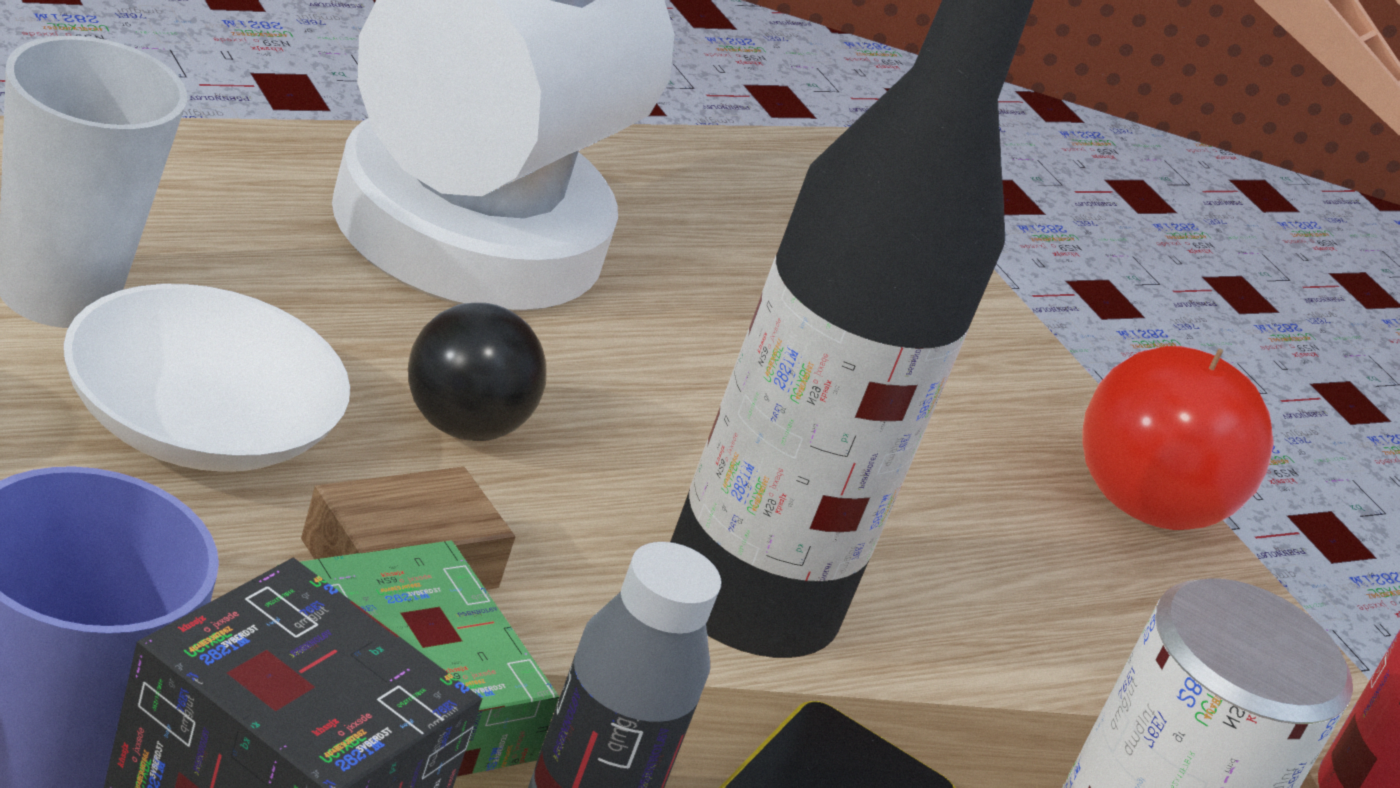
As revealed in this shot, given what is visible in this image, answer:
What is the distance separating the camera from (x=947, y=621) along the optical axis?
101.8 centimetres

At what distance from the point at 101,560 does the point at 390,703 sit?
0.176m

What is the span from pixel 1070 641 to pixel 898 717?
0.111 meters

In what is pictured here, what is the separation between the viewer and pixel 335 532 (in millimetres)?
913

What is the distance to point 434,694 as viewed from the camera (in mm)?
695

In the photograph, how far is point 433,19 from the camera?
105.2cm

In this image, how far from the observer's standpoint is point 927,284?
2.854 feet

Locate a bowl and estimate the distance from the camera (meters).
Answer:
[205, 376], 0.997 meters

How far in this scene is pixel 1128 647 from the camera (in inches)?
40.99

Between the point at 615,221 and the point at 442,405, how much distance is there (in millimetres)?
182

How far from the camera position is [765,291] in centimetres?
91.3

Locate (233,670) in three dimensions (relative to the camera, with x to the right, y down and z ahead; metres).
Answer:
(-0.128, 0.076, 0.679)

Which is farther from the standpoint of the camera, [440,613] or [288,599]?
[440,613]

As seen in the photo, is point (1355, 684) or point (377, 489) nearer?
point (377, 489)

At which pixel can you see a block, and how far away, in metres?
[410, 519], 0.922 metres

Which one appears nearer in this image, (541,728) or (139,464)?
(541,728)

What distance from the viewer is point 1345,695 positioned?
2.833 feet

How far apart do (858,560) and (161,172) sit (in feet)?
1.034

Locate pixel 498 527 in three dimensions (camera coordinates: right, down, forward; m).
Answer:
(-0.076, 0.050, 0.934)
